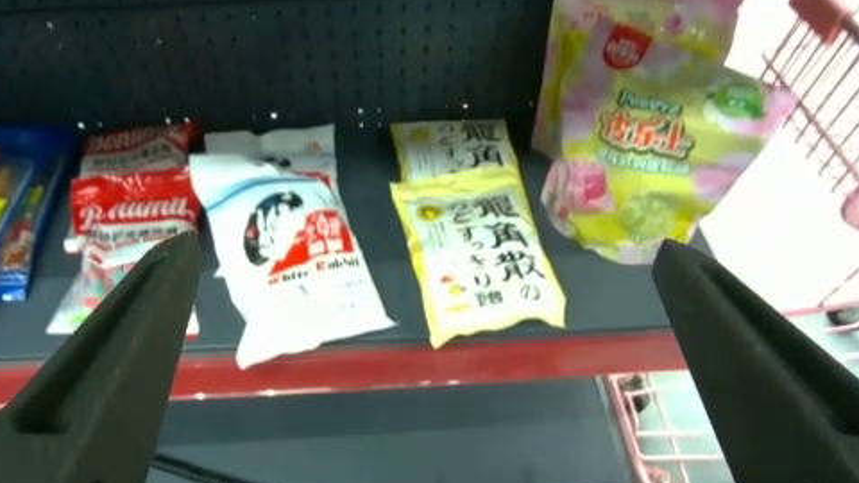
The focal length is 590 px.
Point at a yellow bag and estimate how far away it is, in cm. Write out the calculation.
Pixel: (489, 287)
Edges: (416, 271), (537, 240)
Apparent span = sqrt((537 - 416)^2 + (271 - 240)^2) = 125 px
True span: about 11.8 cm
Distance = focal length * true span / apparent span = 590 * 11.8 / 125 = 55.7 cm
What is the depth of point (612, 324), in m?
0.520
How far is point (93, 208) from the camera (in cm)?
54.5
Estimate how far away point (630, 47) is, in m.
0.483
